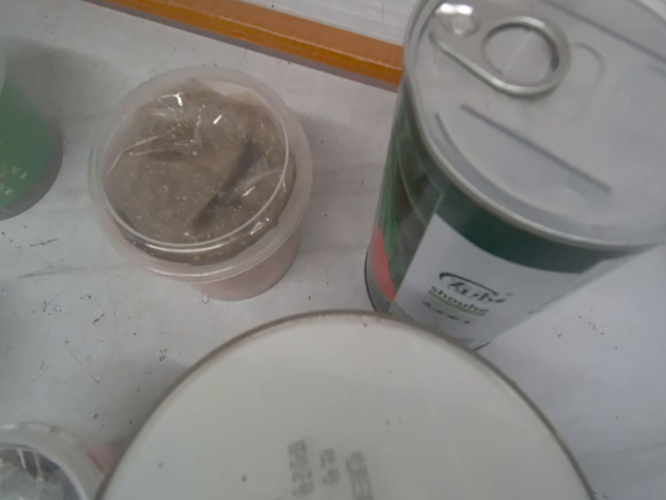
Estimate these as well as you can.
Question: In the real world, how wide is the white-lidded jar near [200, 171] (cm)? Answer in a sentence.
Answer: The physical width of the white-lidded jar near [200, 171] comes out to 8.2 centimeters.

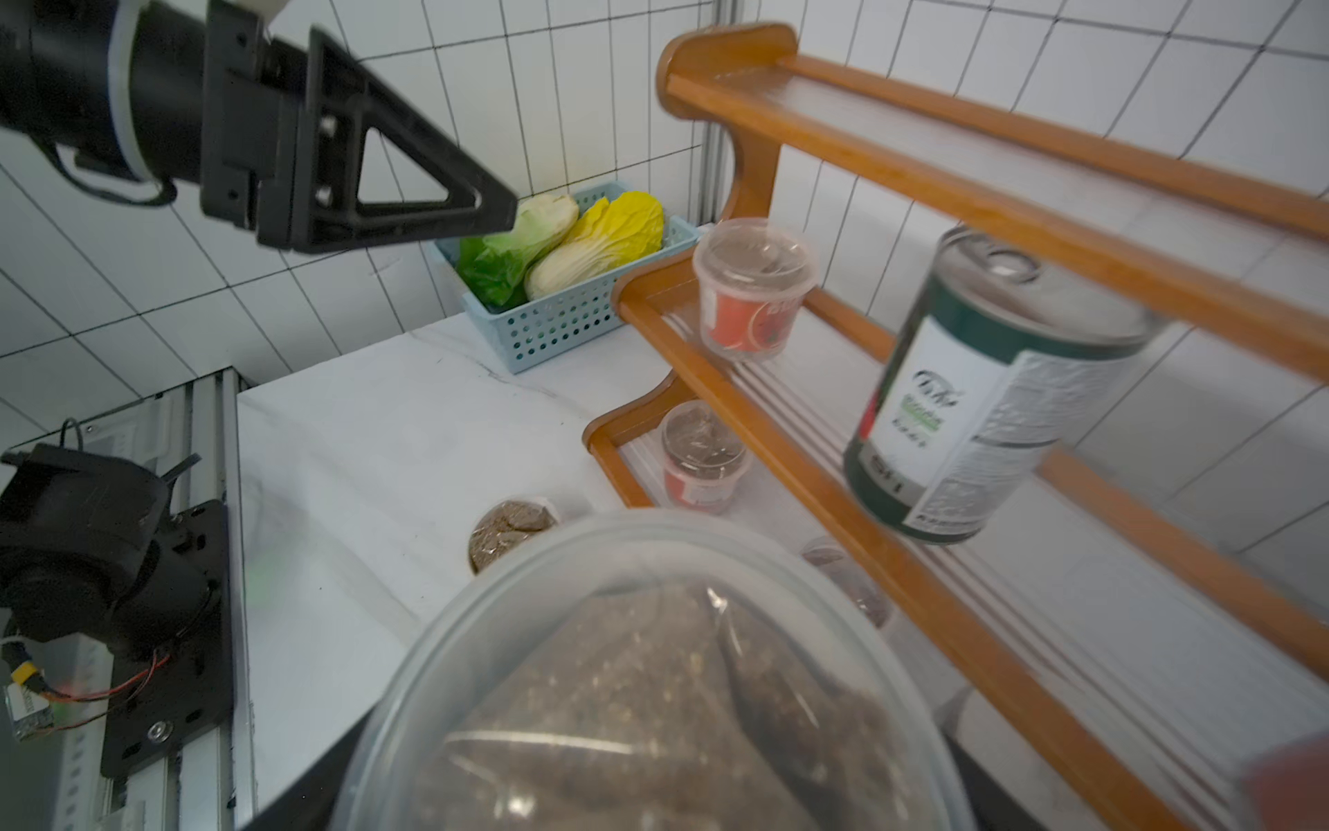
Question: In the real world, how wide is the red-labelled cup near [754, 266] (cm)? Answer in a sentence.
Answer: The physical width of the red-labelled cup near [754, 266] comes out to 7.3 centimeters.

